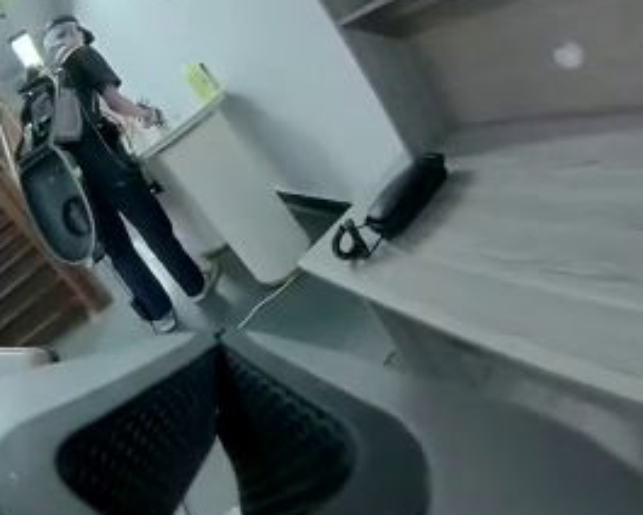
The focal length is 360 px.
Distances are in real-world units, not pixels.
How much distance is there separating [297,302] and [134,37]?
192.9 centimetres

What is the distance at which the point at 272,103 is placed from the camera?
4.411 feet

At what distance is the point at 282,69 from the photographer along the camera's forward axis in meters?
1.121

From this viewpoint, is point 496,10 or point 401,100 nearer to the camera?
point 496,10

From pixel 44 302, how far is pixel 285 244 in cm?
216.0

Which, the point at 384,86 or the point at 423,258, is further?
the point at 384,86

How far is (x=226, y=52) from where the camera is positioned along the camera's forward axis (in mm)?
1273

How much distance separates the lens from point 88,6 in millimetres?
2001

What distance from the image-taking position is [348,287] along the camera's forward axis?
0.616 metres

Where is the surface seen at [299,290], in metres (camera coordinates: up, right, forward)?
(-0.126, -0.081, 1.432)

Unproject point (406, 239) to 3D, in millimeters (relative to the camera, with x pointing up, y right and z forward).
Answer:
(28, 141, 628)

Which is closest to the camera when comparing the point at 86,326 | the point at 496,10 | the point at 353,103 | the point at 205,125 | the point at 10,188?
the point at 496,10

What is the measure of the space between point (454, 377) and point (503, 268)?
1.945ft

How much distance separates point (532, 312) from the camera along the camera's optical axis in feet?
1.373

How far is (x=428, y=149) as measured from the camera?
78.2 centimetres

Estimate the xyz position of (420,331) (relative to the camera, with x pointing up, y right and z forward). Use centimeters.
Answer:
(-16.8, 22.3, 86.1)

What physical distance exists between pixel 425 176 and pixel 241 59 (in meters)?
0.980

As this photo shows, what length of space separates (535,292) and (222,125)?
114.2 cm

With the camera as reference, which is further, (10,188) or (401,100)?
(10,188)

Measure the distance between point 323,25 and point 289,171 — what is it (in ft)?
2.982

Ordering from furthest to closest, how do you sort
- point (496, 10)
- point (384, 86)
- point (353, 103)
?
1. point (353, 103)
2. point (384, 86)
3. point (496, 10)

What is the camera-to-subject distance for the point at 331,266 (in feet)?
2.237

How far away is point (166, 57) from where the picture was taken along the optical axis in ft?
5.634
